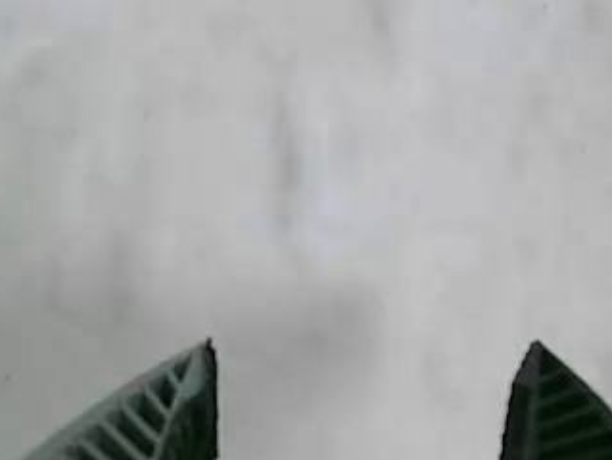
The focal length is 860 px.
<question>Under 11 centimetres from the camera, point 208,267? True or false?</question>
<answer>False</answer>
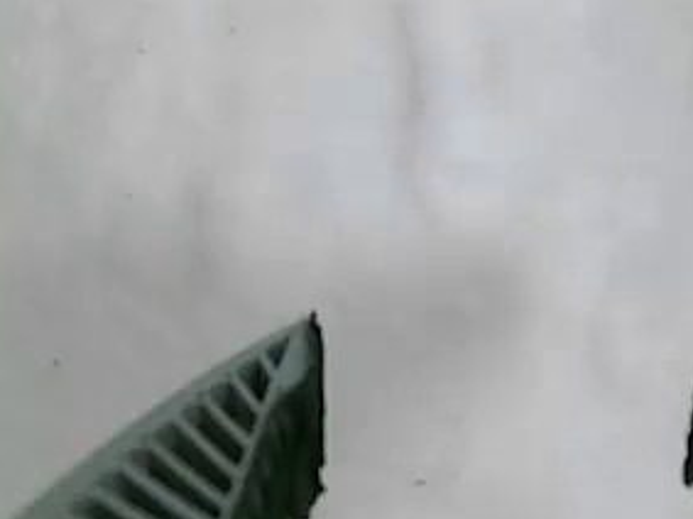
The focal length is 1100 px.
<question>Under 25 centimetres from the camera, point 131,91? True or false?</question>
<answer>True</answer>
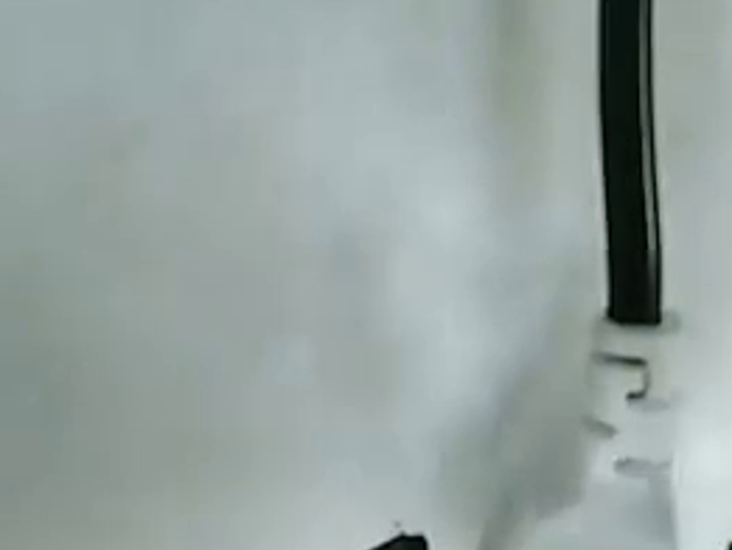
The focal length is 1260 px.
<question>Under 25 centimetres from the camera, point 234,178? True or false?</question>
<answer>True</answer>
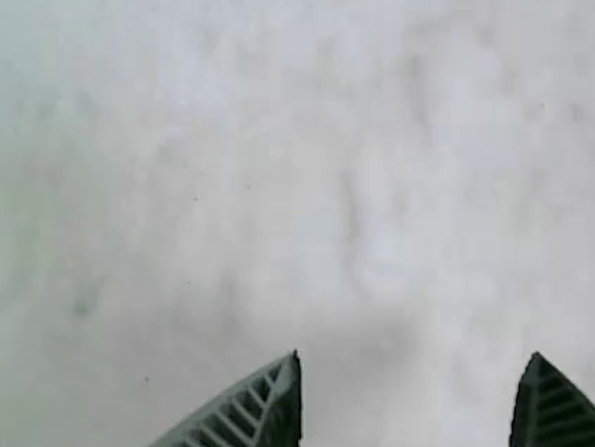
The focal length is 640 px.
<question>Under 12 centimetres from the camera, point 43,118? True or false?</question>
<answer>False</answer>
